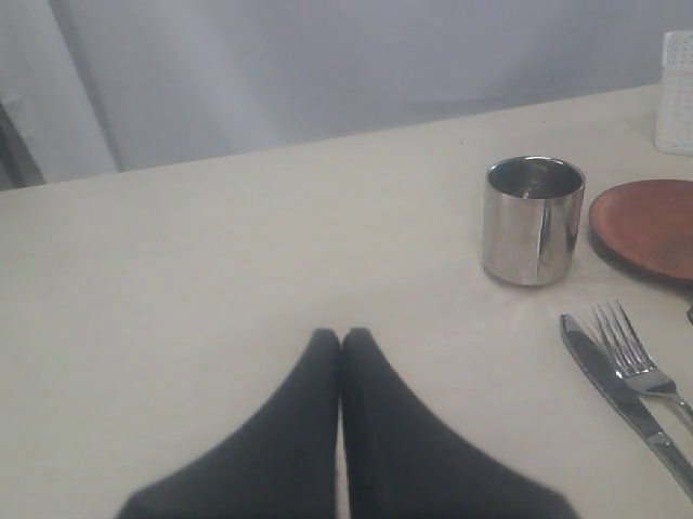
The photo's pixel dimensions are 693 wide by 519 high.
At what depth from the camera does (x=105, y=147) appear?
74.9 centimetres

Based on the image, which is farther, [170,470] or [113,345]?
[113,345]

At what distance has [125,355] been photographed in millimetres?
403

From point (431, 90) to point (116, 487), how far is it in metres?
0.635

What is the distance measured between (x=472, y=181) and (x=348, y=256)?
17.7 cm

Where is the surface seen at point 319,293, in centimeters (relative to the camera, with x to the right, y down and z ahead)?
(-2.0, 4.7, 43.0)

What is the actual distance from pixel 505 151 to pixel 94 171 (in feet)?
1.812

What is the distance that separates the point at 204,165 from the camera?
676 millimetres

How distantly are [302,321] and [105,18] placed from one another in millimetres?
498

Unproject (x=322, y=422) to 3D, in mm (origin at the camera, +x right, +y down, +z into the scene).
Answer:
(-3, 27, 76)

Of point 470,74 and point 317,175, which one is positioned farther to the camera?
point 470,74

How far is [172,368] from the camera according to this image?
38.4 cm

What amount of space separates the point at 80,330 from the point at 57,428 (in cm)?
9.7

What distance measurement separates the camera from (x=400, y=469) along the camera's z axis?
2.49 inches

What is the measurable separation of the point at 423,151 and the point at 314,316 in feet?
0.994

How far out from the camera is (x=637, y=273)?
40.6 centimetres

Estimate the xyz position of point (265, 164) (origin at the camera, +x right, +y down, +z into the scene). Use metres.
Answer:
(-0.097, -0.087, 0.656)

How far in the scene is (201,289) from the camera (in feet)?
1.499

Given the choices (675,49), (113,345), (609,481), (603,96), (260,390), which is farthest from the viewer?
(603,96)

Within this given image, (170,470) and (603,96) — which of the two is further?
(603,96)

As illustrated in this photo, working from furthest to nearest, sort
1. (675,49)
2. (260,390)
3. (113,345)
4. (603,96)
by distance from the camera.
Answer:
1. (603,96)
2. (675,49)
3. (113,345)
4. (260,390)

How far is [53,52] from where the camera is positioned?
659mm

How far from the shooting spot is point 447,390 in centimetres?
33.6
